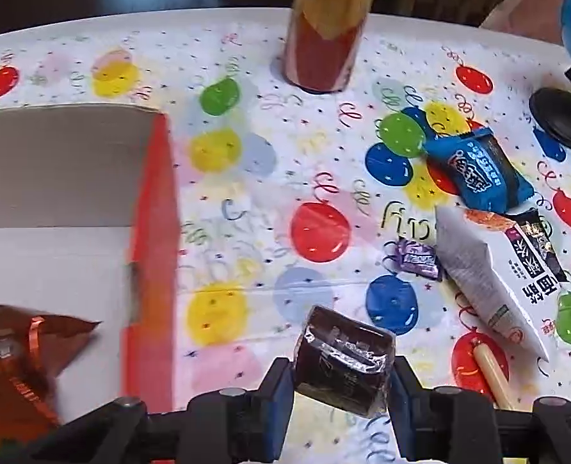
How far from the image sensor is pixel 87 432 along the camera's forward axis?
0.083 meters

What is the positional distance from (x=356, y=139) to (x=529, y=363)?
226 mm

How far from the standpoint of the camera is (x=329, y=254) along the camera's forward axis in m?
0.332

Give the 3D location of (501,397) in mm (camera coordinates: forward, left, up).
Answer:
(276, -139, -108)

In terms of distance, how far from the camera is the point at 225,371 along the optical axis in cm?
27.8

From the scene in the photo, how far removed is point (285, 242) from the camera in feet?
1.097

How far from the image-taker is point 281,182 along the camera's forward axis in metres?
0.361

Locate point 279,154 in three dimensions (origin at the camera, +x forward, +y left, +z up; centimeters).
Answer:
(38.0, 0.5, 6.2)

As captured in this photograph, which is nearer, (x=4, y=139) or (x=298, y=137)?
(x=4, y=139)

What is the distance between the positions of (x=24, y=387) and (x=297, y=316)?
0.172 meters

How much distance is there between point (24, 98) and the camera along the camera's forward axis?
39.5 cm

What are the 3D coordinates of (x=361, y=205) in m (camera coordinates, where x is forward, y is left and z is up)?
(0.358, -0.057, 0.020)

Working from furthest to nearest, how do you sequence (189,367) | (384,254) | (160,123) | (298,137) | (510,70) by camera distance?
(510,70), (298,137), (384,254), (189,367), (160,123)

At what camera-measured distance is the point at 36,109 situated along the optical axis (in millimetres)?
238

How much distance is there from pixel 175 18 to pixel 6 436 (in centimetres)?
43.7

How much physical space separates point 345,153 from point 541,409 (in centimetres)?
31.8

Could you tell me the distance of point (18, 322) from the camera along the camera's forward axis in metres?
0.228

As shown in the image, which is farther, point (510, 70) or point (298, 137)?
point (510, 70)

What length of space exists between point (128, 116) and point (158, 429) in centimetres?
19.5

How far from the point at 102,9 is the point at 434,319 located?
1988 millimetres

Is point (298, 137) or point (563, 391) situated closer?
point (563, 391)

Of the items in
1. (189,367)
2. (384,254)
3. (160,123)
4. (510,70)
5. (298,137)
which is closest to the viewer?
(160,123)

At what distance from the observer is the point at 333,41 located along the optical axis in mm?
379
